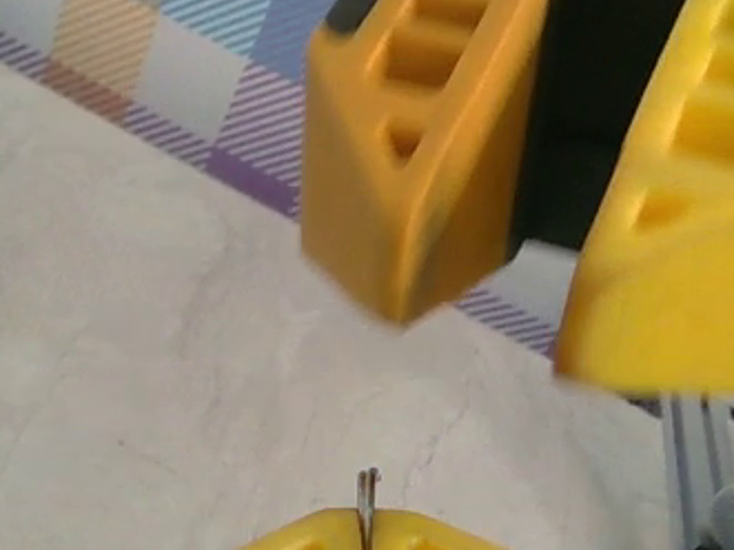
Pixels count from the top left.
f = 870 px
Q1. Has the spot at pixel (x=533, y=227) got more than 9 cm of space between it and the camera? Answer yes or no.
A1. yes

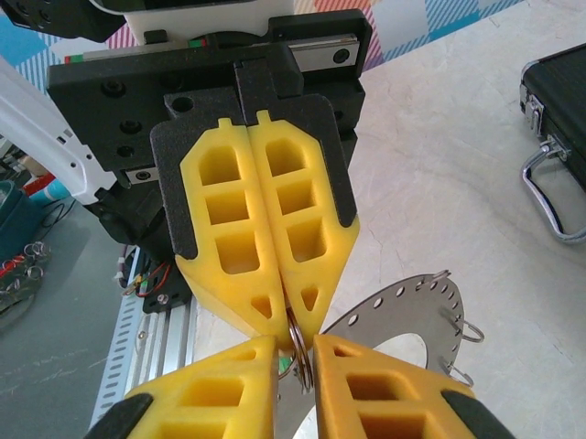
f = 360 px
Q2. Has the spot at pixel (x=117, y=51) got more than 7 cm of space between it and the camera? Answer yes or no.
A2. yes

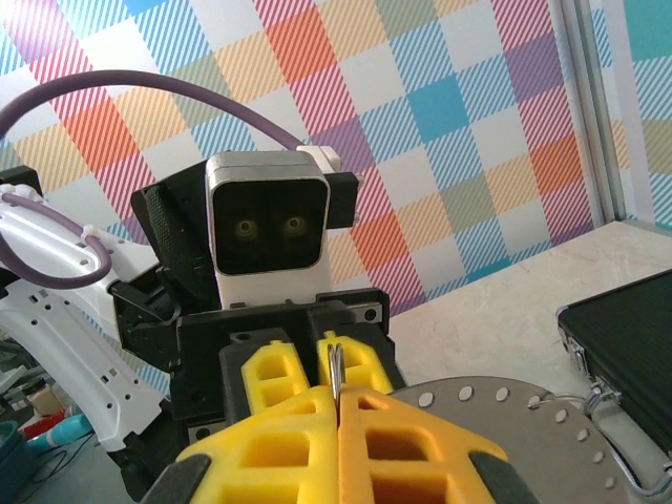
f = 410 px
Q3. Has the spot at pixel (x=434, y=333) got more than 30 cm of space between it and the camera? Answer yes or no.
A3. yes

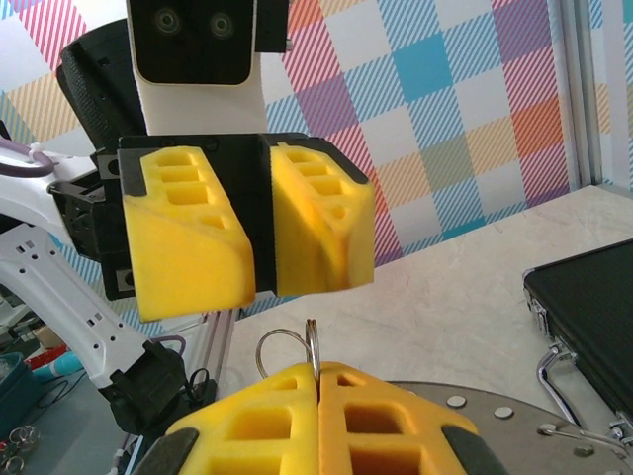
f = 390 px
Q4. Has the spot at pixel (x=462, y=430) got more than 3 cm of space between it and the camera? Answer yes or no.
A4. yes

